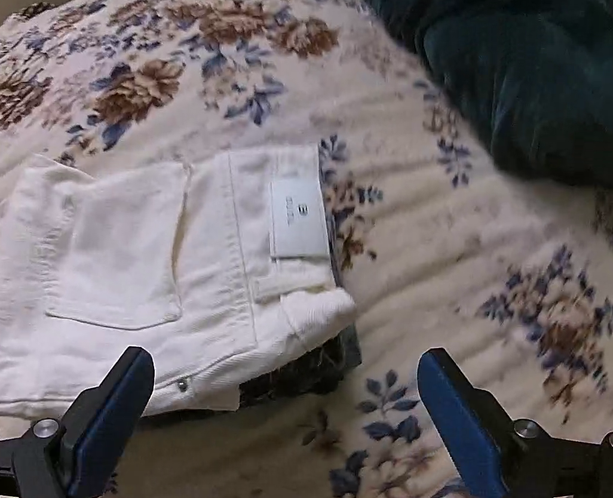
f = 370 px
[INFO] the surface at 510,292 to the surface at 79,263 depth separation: 17.0 centimetres.
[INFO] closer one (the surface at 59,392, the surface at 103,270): The surface at 59,392.
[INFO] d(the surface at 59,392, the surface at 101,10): 102.0 centimetres.
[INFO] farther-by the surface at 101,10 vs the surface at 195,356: 53.8 centimetres.
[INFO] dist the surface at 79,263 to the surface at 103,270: 2.5 centimetres.
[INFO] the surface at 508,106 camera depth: 43.3 centimetres.
